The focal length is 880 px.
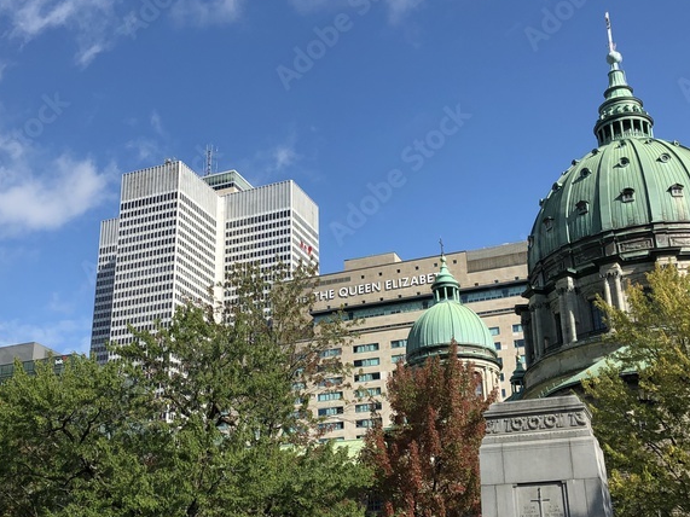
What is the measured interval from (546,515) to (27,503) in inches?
758

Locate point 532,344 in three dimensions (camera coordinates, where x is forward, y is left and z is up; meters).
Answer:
(71.02, -14.59, -6.82)

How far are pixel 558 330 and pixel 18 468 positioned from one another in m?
46.2

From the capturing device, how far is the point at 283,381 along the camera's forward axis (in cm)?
3170

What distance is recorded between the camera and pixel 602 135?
8068cm

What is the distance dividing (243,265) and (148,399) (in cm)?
790

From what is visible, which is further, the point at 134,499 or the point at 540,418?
the point at 134,499

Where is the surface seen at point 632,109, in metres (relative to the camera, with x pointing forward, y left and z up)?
(80.16, -25.05, 13.07)

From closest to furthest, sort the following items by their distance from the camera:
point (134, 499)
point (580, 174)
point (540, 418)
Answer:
point (540, 418), point (134, 499), point (580, 174)

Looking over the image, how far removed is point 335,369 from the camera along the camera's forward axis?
34411mm

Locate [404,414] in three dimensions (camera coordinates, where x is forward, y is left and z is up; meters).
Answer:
(36.07, -2.35, -6.35)

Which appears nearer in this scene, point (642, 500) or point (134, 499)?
point (134, 499)

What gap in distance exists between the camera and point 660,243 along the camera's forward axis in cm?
6456

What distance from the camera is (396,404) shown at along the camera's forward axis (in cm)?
3608

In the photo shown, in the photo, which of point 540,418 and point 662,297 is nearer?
point 540,418

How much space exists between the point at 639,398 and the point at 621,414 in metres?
2.45

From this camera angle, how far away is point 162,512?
26403mm

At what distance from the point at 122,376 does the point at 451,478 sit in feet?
43.5

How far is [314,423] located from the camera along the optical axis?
3380cm

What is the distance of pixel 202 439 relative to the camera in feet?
94.6

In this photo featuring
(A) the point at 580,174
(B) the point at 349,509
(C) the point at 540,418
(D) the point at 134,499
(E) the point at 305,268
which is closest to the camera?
(C) the point at 540,418

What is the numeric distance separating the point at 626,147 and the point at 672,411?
43876 mm

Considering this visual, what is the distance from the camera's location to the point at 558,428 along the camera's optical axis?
18.9 m
